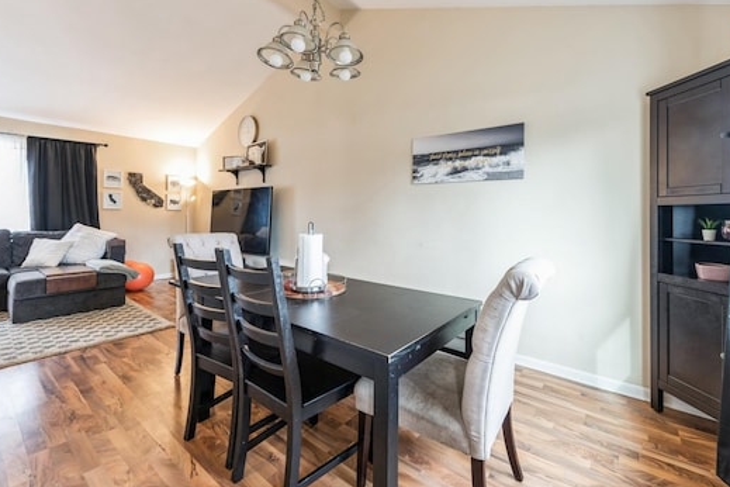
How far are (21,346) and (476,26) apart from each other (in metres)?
4.45

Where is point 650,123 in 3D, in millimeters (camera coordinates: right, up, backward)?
(1683, 709, -1917)

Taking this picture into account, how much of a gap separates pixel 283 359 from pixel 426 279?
6.40ft

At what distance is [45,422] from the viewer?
6.71 ft

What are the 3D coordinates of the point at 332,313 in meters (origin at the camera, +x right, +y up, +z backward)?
(-0.13, -0.30, -1.54)

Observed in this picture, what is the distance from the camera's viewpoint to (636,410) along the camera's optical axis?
202 centimetres

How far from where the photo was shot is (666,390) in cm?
194

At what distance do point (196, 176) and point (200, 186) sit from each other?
224mm

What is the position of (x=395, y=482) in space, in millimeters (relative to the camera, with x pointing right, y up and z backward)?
(109, -781, -1194)

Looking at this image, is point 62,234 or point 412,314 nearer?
point 412,314

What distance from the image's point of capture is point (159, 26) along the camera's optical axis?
3.40m

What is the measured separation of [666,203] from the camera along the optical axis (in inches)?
72.7

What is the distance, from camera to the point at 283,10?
339 cm

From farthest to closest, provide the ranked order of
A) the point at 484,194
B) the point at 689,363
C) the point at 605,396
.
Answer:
the point at 484,194, the point at 605,396, the point at 689,363

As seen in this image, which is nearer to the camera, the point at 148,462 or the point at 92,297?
the point at 148,462

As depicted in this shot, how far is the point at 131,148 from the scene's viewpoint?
5.47 metres

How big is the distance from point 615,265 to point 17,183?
6.61 metres

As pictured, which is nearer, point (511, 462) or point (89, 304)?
point (511, 462)

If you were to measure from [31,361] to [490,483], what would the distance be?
3263 millimetres

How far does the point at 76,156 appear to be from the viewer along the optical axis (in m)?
4.94

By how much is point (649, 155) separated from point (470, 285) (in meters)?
1.46

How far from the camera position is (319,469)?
1413 mm

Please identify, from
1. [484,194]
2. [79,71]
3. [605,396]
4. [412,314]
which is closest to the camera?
[412,314]
